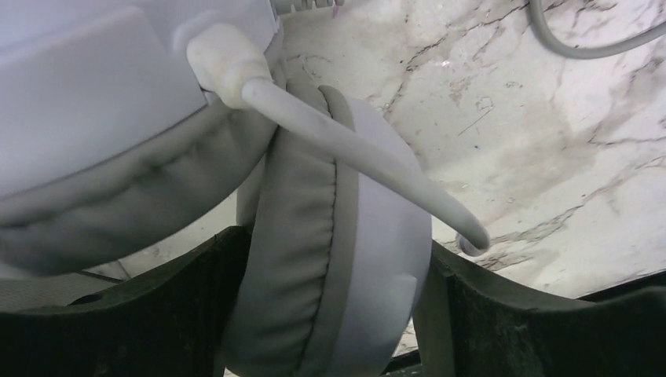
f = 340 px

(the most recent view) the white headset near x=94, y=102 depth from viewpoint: 7.0 cm
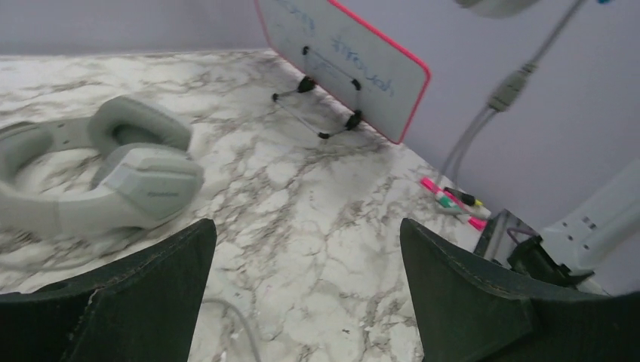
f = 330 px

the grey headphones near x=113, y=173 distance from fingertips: 26.1 cm
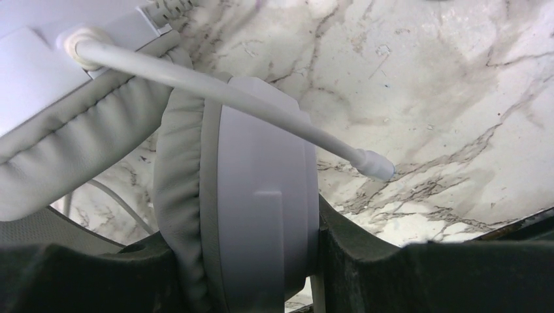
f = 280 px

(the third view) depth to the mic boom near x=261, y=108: 9.0 cm
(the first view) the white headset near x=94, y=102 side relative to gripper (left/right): Left
